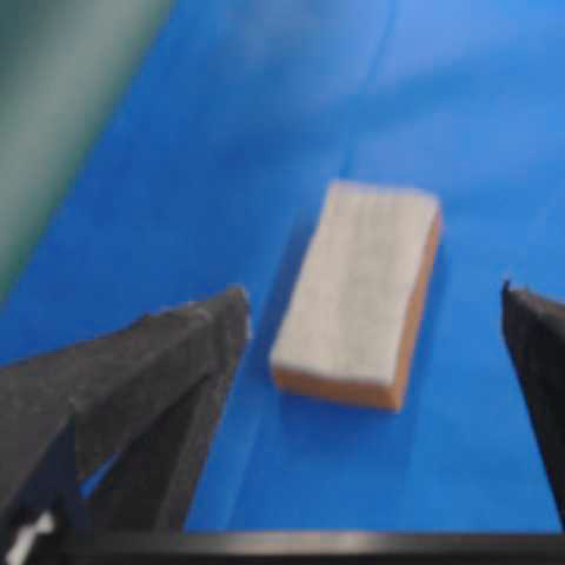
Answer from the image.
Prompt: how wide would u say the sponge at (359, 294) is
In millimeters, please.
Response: ~60 mm

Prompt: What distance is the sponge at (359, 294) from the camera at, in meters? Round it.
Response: ~0.33 m

